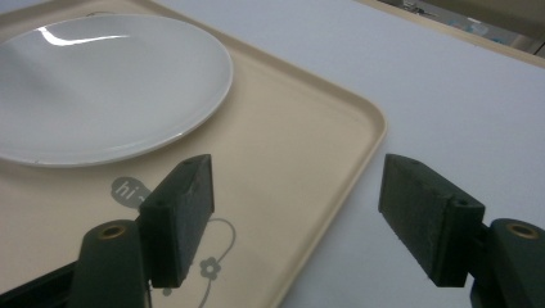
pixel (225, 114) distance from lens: 23.1 cm.
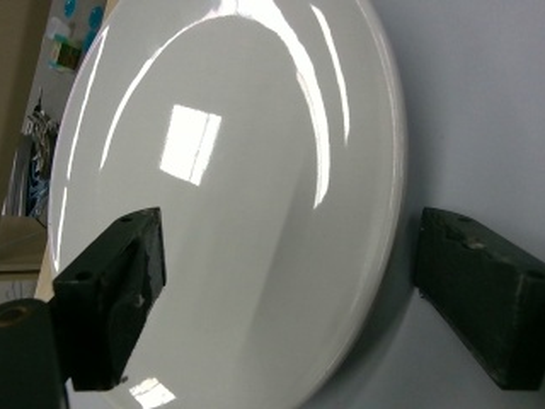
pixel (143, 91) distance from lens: 20.0 cm.
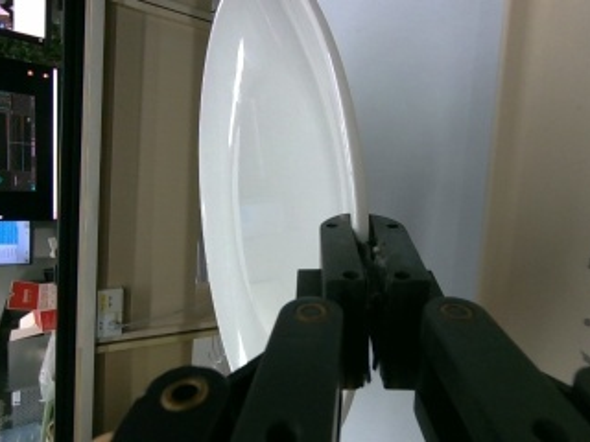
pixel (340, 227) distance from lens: 11.7 cm.
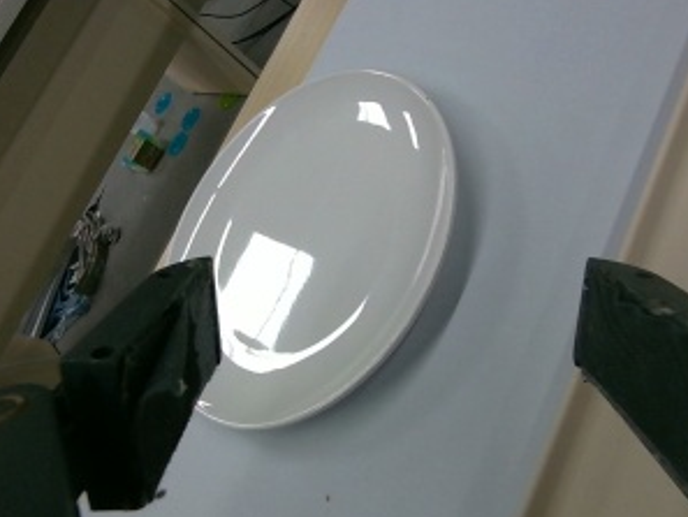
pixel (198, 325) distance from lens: 9.2 cm.
